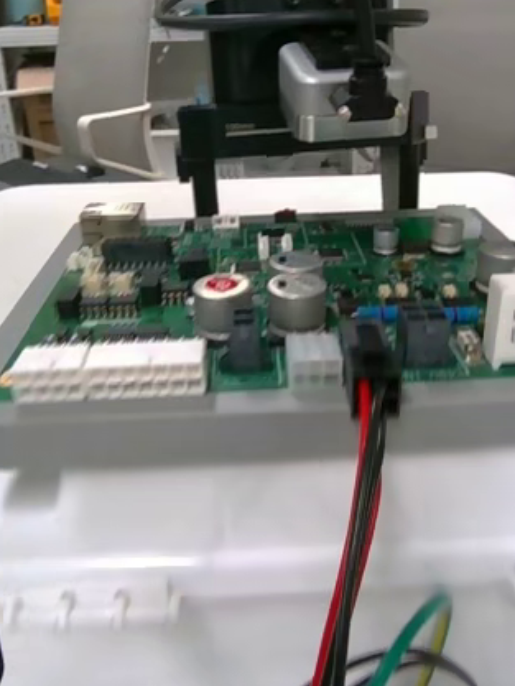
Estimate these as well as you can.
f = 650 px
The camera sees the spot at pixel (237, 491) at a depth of 185 mm.
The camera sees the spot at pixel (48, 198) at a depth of 848 mm.
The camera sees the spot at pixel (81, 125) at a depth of 1567 mm.
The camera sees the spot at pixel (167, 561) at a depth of 190 mm.
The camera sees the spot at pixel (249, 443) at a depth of 172 mm.
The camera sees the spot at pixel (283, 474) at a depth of 184 mm.
